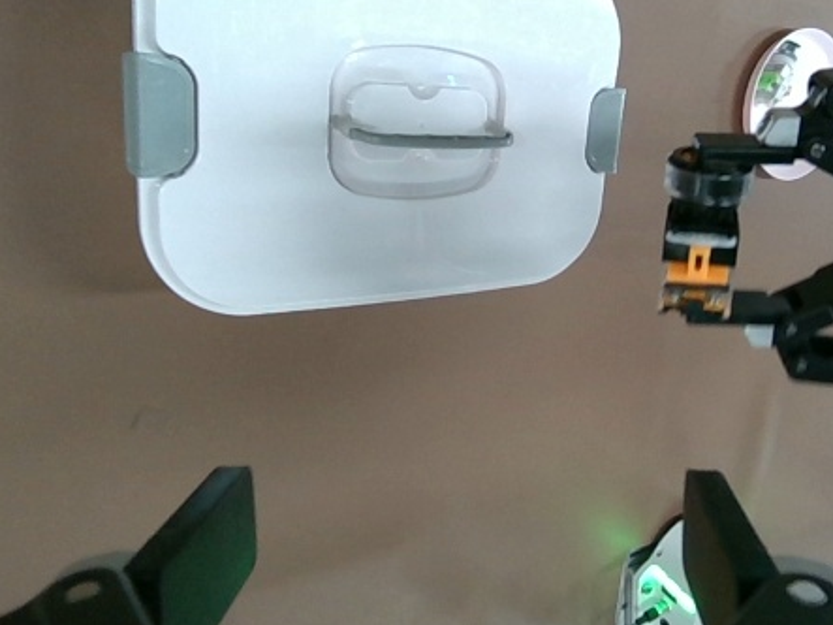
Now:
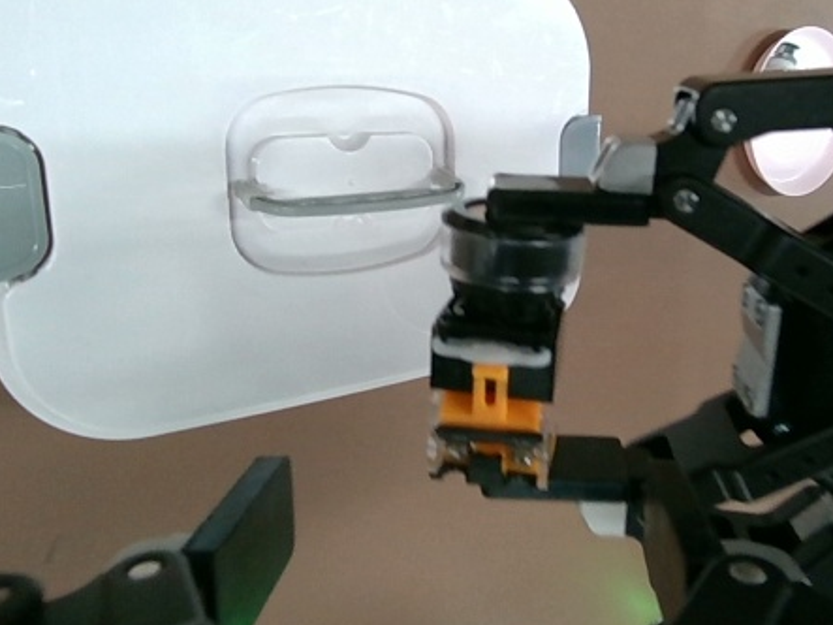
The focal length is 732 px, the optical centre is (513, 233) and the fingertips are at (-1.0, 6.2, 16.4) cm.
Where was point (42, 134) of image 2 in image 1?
[198, 64]
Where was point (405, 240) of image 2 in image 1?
[460, 176]
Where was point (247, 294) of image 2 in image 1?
[335, 208]
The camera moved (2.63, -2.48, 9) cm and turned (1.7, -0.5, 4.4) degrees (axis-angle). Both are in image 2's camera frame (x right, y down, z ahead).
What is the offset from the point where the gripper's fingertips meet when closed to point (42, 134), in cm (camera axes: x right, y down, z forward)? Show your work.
Same point in image 1: (198, 64)
Lens distortion: small
Without the rotation = (198, 64) rotated by (-1.7, 0.5, -4.4) degrees = (196, 111)
Shift in x = 196 - 42 = 154 px
Pixels from centre = 196 - 513 = -317 px
Depth = (focal length * move right - pixels from centre * move ahead) / shift = (732 * 2.63 - (-317) * 9) / 154 = (1925.16 - (-2853)) / 154 = 4778.16 / 154 = 31.0 cm
Right of the camera ≈ -20.2 cm
Down from the camera ≈ -4.3 cm
Offset = (right, down, depth) - fingertips = (-20.2, -4.3, 31.0) - (-1.0, 6.2, 16.4) = (-19.2, -10.5, 14.6) cm
If I closed now, would that point be between the fingertips? no
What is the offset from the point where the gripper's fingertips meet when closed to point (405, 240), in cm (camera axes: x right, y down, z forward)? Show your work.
Same point in image 1: (460, 176)
Lens distortion: small
Without the rotation = (460, 176) rotated by (-1.7, 0.5, -4.4) degrees = (463, 202)
Shift in x = 463 - 405 = 58 px
Pixels from centre = 463 - 513 = -50 px
Depth = (focal length * move right - pixels from centre * move ahead) / shift = (732 * 2.63 - (-50) * 9) / 58 = (1925.16 - (-450)) / 58 = 2375.16 / 58 = 41.0 cm
Right of the camera = (x - centre x) * depth / focal length = (405 - 513) * 41.0 / 732 = -6.0 cm
Down from the camera = (y - centre y) * depth / focal length = (240 - 233) * 41.0 / 732 = 0.4 cm
Offset = (right, down, depth) - fingertips = (-6.0, 0.4, 41.0) - (-1.0, 6.2, 16.4) = (-5.0, -5.8, 24.6) cm
If I closed now, would that point be between the fingertips? no
